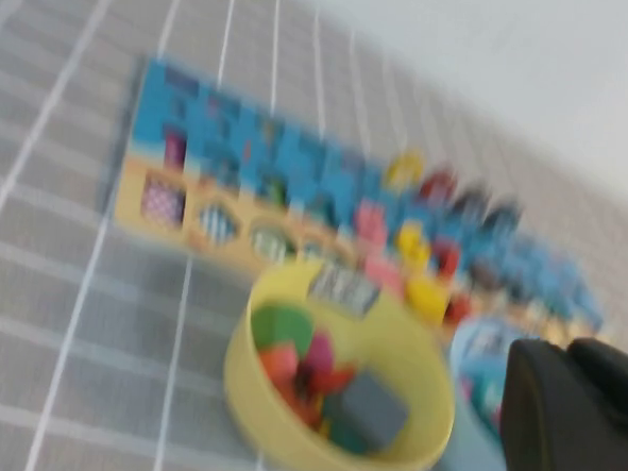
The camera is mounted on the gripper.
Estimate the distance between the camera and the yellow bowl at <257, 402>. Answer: 27.4 centimetres
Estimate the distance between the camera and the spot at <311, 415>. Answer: 31.6 centimetres
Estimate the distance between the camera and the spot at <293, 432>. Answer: 26.5 centimetres
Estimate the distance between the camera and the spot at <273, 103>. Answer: 53.2 centimetres
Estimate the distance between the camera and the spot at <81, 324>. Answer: 29.2 centimetres
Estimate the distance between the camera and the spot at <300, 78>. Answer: 59.2 centimetres
